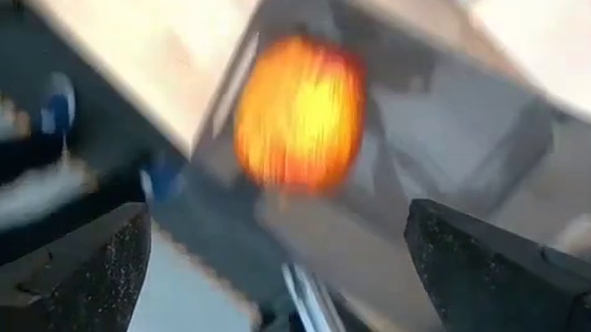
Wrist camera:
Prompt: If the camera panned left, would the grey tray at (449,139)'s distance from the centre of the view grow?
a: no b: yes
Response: b

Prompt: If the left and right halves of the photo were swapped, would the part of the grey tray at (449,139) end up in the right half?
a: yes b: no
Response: b

